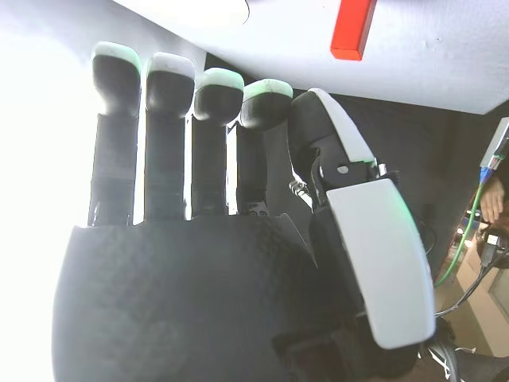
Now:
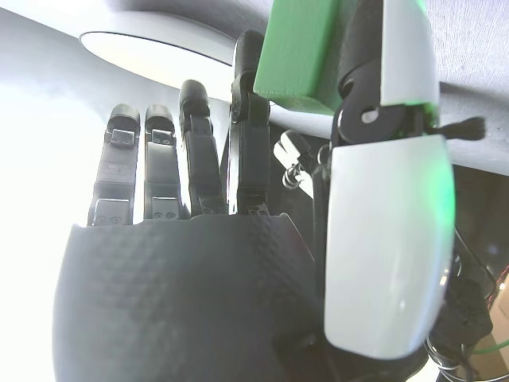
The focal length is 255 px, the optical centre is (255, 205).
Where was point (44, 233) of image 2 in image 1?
[39, 169]
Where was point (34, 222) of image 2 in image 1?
[28, 158]
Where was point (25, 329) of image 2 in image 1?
[27, 266]
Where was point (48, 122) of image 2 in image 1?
[35, 56]
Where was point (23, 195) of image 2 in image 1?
[16, 130]
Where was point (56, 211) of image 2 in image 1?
[49, 147]
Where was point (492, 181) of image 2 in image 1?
[452, 119]
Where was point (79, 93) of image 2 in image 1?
[63, 29]
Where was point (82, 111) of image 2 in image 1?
[66, 47]
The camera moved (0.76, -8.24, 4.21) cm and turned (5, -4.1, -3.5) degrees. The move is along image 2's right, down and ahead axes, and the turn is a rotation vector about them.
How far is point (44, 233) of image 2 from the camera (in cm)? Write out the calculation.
Match in image 1: (39, 169)
Lens distortion: too large to triangulate
Estimated depth ≈ 36.0 cm
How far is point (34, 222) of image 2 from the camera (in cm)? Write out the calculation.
Match in image 1: (28, 158)
Lens distortion: too large to triangulate
Estimated depth ≈ 34.7 cm
